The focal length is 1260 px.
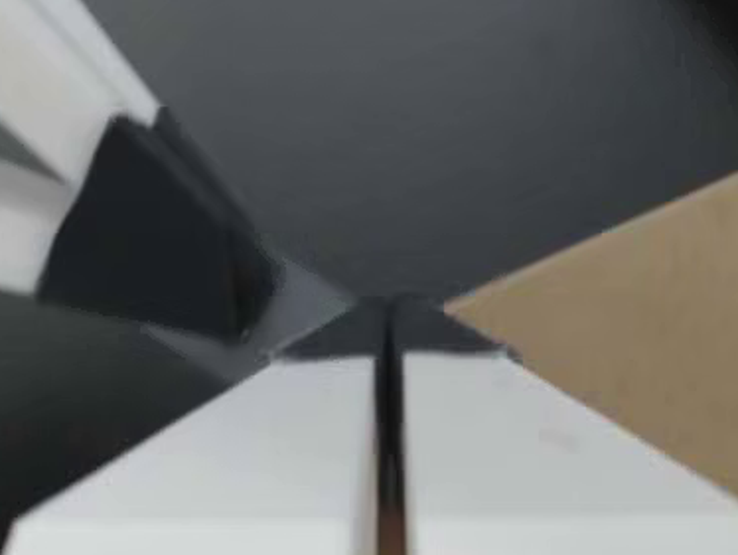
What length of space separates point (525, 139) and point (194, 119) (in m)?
0.091

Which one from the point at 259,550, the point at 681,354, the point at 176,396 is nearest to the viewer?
the point at 259,550

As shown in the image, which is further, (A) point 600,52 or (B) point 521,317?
(A) point 600,52

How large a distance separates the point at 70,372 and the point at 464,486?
0.818 ft

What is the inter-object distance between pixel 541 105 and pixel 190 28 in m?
0.101

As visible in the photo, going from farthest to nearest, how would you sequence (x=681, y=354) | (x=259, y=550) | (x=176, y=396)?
1. (x=176, y=396)
2. (x=681, y=354)
3. (x=259, y=550)

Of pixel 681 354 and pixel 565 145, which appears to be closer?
pixel 681 354

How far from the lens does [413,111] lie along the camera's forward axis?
0.349 meters

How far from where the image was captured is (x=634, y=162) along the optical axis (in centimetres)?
34.4

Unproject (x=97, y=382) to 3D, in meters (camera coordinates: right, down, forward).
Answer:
(-0.066, 0.026, 0.307)

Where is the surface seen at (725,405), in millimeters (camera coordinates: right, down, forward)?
(45, 16, 158)

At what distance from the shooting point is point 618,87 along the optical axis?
1.155 ft

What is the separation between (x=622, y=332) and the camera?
0.163 metres

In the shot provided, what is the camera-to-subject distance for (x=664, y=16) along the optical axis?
0.358 metres

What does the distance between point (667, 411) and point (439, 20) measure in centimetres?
22.1

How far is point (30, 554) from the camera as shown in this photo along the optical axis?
6.6 cm

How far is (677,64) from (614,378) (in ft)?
0.704

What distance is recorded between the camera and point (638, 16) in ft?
1.178

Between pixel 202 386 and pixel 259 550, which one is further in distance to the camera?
pixel 202 386

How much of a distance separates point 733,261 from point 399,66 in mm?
198

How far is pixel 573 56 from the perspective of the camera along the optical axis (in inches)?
14.00

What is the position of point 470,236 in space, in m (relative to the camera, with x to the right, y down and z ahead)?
(0.027, -0.011, 0.333)

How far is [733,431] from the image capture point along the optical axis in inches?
6.16
